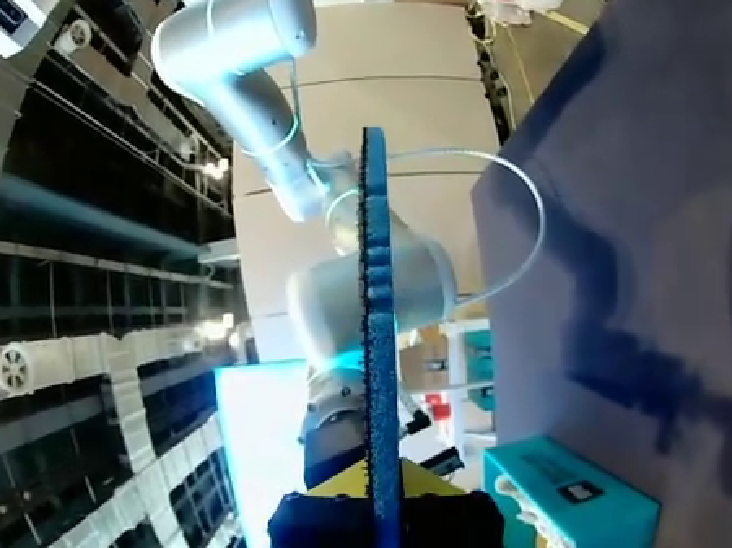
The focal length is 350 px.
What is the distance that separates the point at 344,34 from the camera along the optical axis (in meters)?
2.19

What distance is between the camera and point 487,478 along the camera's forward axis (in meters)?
0.56

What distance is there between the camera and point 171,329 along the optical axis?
4866 millimetres

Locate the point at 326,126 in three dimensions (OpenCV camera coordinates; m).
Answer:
(-0.275, -1.007, 2.171)

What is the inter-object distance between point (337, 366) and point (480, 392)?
1.71 m

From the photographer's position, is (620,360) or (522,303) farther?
(522,303)

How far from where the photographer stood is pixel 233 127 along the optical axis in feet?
1.28

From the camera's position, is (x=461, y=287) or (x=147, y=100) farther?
(x=147, y=100)

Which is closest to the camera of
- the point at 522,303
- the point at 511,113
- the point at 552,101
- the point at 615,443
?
the point at 615,443

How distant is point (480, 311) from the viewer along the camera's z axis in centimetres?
219.8

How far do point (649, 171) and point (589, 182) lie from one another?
0.13 meters

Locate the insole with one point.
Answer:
(373,337)

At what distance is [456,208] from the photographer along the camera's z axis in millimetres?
2172

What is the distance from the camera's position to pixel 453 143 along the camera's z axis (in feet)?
7.18

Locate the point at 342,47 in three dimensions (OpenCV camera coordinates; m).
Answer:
(-0.201, -1.721, 2.190)

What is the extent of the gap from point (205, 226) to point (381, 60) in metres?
4.97

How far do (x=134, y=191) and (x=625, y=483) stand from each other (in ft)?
18.66

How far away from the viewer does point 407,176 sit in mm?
2161
